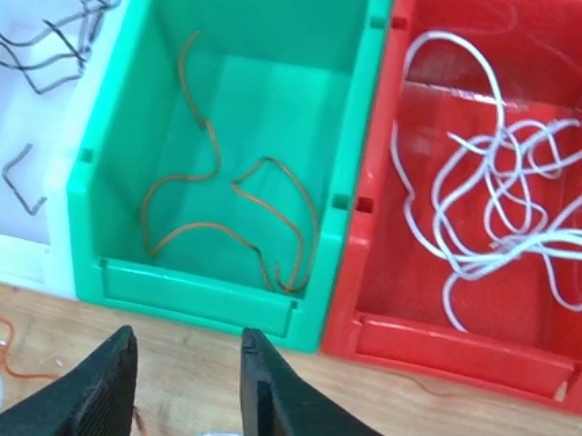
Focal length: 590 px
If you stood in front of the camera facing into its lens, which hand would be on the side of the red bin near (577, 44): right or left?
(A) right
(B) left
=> B
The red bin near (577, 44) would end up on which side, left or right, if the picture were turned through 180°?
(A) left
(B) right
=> A
